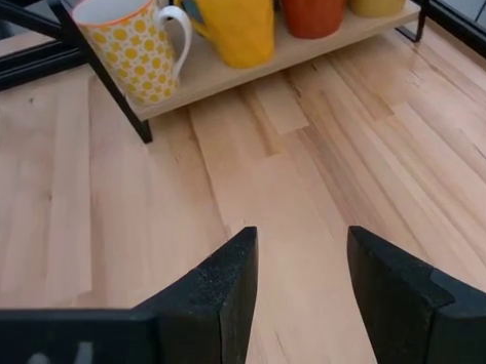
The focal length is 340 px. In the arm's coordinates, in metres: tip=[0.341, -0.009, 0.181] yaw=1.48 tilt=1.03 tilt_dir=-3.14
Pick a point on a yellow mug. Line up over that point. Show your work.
Yellow mug: at (232, 18)
Spot straight below the gripper: (325, 356)
Error right in the image ≈ -0.068 m
Error up in the image ≈ 0.307 m
Image right, in the arm's axes = (cos(yaw), sin(yaw)) = (cos(1.48), sin(1.48)) = (0.091, 0.996)
Image up, in the arm's axes = (-sin(yaw), cos(yaw)) = (-0.996, 0.091)
Move = error right * image right + error up * image up = -0.068 * (0.091, 0.996) + 0.307 * (-0.996, 0.091) = (-0.312, -0.040) m
New position = tip + move = (0.341, -0.009) + (-0.312, -0.040) = (0.029, -0.049) m
Distance to move = sqrt((-0.312)^2 + (-0.040)^2) = 0.315 m
Lined up before moving (within 0.02 m)? 0.315 >= 0.02, so no
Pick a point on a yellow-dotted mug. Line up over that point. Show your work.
Yellow-dotted mug: at (107, 10)
Spot straight below the gripper: (325, 356)
Error right in the image ≈ -0.193 m
Error up in the image ≈ 0.299 m
Image right, in the arm's axes = (cos(yaw), sin(yaw)) = (cos(1.48), sin(1.48)) = (0.091, 0.996)
Image up, in the arm's axes = (-sin(yaw), cos(yaw)) = (-0.996, 0.091)
Move = error right * image right + error up * image up = -0.193 * (0.091, 0.996) + 0.299 * (-0.996, 0.091) = (-0.315, -0.165) m
New position = tip + move = (0.341, -0.009) + (-0.315, -0.165) = (0.026, -0.174) m
Distance to move = sqrt((-0.315)^2 + (-0.165)^2) = 0.356 m
Lined up before moving (within 0.02 m)? 0.356 >= 0.02, so no
